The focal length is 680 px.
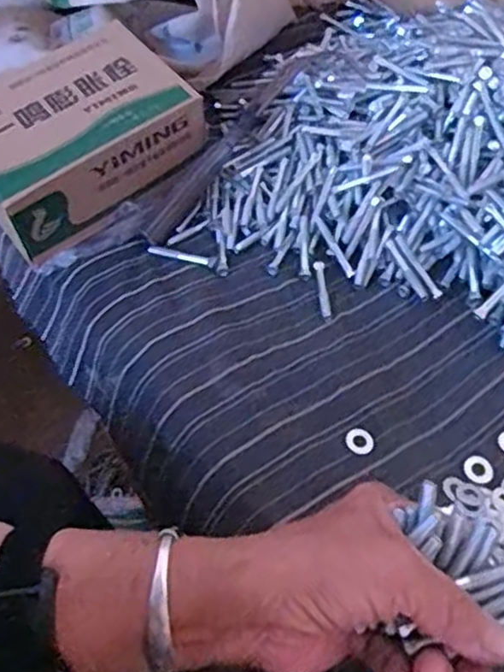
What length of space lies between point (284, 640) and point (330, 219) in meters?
0.335

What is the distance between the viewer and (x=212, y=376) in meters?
0.469

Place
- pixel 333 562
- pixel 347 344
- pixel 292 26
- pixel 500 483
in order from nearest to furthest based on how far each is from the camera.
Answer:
pixel 333 562 → pixel 500 483 → pixel 347 344 → pixel 292 26

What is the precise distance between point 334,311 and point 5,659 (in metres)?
0.307

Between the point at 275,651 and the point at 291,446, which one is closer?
the point at 275,651

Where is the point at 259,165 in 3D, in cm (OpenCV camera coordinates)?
(0.6, -14.8, 57.8)

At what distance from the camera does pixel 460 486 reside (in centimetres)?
43.1

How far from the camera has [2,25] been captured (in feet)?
2.161

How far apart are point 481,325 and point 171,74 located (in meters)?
0.306

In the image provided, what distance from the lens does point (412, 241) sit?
21.06 inches

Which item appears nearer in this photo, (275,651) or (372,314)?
(275,651)

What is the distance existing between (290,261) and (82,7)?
1.259ft

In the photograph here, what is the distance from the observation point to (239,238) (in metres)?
0.547

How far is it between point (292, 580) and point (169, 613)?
5.5 centimetres

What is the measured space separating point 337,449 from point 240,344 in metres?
0.099

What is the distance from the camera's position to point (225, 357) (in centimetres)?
47.6

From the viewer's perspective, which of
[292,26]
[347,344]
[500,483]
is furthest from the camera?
[292,26]

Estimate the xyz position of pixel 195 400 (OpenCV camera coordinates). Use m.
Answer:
(-0.038, 0.042, 0.464)

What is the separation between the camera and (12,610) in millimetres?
301

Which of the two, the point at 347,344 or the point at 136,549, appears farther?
the point at 347,344

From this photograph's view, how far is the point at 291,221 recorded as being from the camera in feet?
1.813

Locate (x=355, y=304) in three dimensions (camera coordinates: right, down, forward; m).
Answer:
(0.077, -0.025, 0.513)

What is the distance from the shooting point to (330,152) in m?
0.569
